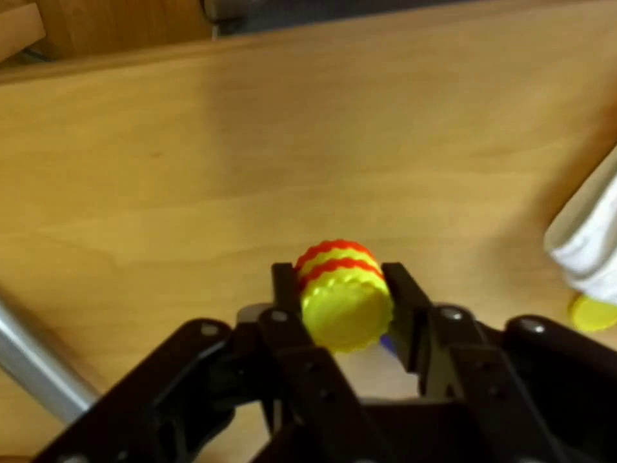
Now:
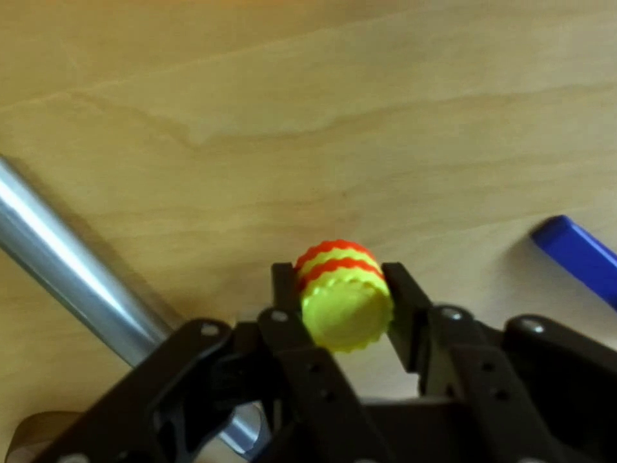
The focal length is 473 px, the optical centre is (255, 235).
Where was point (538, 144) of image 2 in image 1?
hidden
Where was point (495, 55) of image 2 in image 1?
[332, 218]
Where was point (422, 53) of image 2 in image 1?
[281, 215]
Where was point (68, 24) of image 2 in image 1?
[27, 191]
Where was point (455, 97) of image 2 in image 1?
[307, 242]
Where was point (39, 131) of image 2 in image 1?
[2, 255]
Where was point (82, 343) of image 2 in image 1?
[28, 403]
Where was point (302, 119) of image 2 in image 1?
[199, 252]
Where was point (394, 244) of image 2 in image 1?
hidden
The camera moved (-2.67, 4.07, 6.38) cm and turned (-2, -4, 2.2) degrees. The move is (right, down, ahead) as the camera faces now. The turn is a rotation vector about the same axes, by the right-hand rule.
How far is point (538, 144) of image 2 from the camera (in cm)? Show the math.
In image 1: hidden, so can't triangulate
Estimated depth ~ 17.1 cm
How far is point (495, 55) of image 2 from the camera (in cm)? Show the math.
In image 1: (332, 218)
Lens distortion: small
Without the rotation = (332, 218) rotated by (2, 4, -2.2) degrees = (365, 197)
Parallax in y = 197 - 55 = 142 px
Pixels from centre = 197 - 235 = -38 px
Depth = (focal length * move down - pixels from centre * move ahead) / parallax = (473 * 4.07 - (-38) * 6.38) / 142 = (1925.11 - (-242.44)) / 142 = 2167.55 / 142 = 15.3 cm
